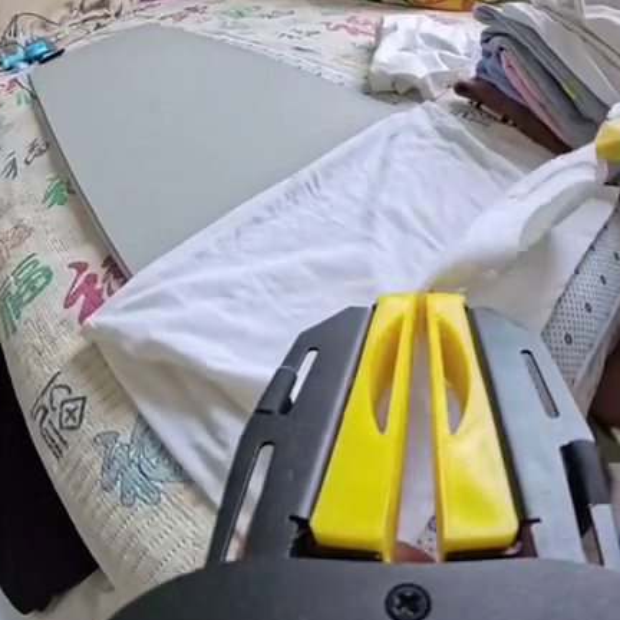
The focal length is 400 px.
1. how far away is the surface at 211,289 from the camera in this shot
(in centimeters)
35.5
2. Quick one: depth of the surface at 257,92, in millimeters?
652
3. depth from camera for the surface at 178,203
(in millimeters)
465
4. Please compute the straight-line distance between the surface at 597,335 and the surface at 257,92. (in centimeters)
64.8
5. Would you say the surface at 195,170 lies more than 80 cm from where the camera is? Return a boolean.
false
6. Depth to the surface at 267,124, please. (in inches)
22.5
